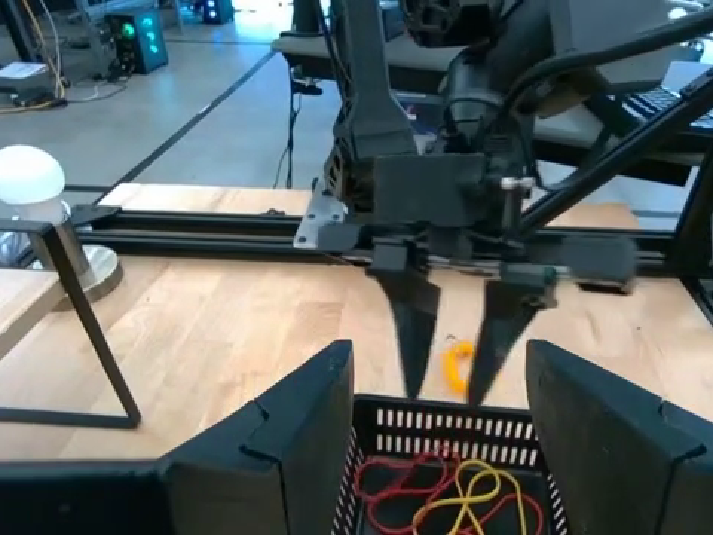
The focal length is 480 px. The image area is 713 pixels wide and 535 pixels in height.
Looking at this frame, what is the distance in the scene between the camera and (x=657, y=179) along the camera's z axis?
2.231ft

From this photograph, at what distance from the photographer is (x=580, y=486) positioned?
7.8 centimetres

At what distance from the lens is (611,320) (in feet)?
1.529

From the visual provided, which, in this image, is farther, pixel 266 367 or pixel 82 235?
pixel 82 235

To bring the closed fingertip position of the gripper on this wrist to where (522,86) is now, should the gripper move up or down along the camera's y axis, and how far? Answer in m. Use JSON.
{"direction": "up", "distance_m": 0.106}

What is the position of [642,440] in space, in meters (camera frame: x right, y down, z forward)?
(0.038, 0.023, 0.061)

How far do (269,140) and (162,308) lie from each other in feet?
8.818

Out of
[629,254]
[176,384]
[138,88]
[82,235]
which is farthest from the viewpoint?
[138,88]

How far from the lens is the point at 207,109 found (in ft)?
11.343

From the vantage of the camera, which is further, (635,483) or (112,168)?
(112,168)

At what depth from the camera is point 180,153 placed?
9.487ft

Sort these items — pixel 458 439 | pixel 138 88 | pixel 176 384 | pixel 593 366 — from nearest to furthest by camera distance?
pixel 593 366 < pixel 458 439 < pixel 176 384 < pixel 138 88

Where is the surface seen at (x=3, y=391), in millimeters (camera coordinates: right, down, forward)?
(-294, 104, 421)

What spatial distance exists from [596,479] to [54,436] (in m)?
0.420

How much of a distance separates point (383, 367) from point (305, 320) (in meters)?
0.101

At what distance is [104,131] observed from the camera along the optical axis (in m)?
3.211

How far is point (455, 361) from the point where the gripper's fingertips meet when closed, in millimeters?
332

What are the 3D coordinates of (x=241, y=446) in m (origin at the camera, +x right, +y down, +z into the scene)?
(-0.015, 0.023, 0.062)

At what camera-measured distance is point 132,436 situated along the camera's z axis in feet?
1.244

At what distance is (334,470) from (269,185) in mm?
2540

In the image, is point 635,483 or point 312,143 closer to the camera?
point 635,483

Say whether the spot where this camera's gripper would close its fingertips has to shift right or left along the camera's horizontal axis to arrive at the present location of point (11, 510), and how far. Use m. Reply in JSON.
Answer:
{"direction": "left", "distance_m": 0.045}

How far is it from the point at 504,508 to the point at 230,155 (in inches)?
109.95

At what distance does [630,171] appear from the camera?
27.22 inches

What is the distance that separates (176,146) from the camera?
2.996m

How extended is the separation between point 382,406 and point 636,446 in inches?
11.08

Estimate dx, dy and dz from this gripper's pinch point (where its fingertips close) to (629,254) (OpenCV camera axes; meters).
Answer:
(0.105, -0.026, 0.101)
